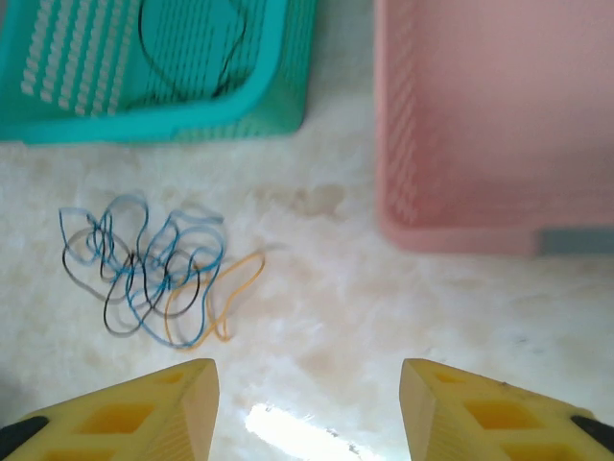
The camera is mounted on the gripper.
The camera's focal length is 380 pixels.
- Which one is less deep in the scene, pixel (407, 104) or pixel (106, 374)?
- pixel (407, 104)
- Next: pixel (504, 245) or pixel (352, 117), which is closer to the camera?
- pixel (504, 245)
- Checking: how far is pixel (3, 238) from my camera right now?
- 43.2 centimetres
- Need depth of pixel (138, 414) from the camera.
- 7.1 centimetres
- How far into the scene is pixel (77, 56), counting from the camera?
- 33.7 centimetres
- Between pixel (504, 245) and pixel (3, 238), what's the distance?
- 51.5 centimetres
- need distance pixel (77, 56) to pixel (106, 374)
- 28.6 centimetres
